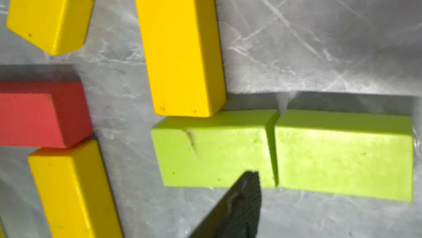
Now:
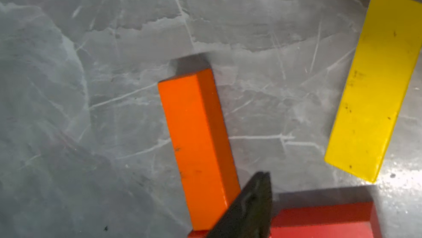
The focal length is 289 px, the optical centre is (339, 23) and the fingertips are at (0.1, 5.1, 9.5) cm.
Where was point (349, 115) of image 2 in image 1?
out of view
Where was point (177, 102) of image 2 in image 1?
out of view
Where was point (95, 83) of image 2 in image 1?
out of view
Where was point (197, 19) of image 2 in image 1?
out of view
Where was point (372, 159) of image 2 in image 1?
[50, 29]
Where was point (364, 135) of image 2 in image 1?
[40, 1]
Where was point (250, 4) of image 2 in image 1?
out of view
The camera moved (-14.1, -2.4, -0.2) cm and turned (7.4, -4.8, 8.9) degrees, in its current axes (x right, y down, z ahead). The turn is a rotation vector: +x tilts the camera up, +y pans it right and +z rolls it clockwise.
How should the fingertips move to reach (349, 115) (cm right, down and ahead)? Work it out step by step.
In image 1: out of view, so can't triangulate
Depth ~ 15.0 cm
Right of the camera ~ 0.5 cm
Down from the camera ~ 4.5 cm
Offset = (right, down, depth) - fingertips = (0.5, 4.5, 15.0) - (0.1, 5.1, 9.5) = (0.4, -0.6, 5.5) cm
Between the fingers? no
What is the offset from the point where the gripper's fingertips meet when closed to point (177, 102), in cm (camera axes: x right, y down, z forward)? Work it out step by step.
In image 1: out of view, so can't triangulate
Depth ~ 17.3 cm
Right of the camera ~ -9.8 cm
Down from the camera ~ 4.5 cm
Offset = (right, down, depth) - fingertips = (-9.8, 4.5, 17.3) - (0.1, 5.1, 9.5) = (-9.9, -0.6, 7.8) cm
Between the fingers? no
